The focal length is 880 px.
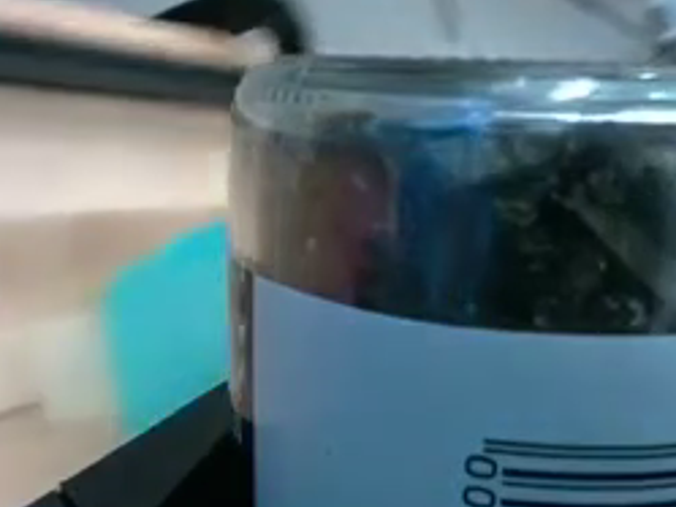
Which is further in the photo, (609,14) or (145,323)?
(609,14)

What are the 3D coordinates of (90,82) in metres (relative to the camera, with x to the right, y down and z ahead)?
(-0.108, -0.076, 0.404)

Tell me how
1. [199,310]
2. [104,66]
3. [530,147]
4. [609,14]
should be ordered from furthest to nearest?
[609,14], [104,66], [199,310], [530,147]

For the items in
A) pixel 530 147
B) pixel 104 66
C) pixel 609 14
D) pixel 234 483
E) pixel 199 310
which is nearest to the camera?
pixel 530 147

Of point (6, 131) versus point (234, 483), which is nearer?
point (234, 483)

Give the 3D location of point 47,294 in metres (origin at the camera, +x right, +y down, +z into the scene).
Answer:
(-0.116, 0.017, 0.371)

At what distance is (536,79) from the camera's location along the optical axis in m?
0.06

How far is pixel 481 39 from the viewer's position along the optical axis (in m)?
3.15

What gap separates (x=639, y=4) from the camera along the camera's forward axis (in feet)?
15.91

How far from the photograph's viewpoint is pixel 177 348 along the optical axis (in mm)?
366

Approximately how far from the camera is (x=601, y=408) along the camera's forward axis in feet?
0.21

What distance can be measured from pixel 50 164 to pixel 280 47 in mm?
166

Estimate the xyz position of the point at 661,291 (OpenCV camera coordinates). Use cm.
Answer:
(2.3, 0.3, 6.1)

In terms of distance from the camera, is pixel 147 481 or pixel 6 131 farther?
pixel 6 131

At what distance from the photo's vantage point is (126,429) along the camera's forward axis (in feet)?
1.27

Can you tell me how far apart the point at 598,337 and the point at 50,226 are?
34.6 cm

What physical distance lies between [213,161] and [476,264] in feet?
1.38

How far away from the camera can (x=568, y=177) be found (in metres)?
0.06

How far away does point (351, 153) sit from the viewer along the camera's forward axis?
2.62 inches

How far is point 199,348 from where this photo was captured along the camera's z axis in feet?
1.18

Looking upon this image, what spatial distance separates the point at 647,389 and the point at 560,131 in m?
0.02
